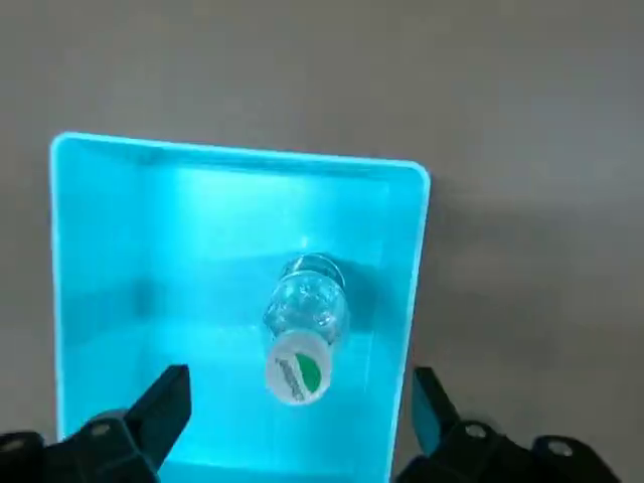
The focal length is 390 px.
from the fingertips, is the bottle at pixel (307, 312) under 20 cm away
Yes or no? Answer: Yes
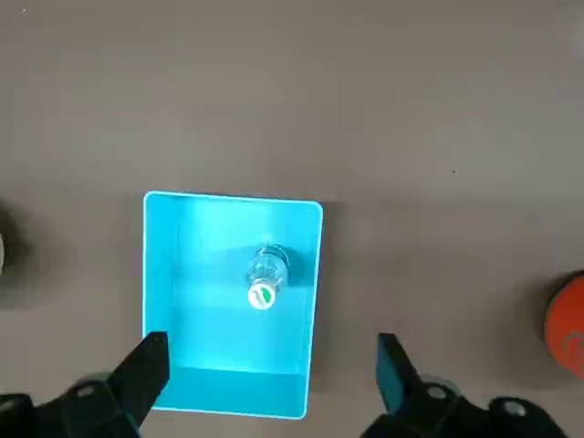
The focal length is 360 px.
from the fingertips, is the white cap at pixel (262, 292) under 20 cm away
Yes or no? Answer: No
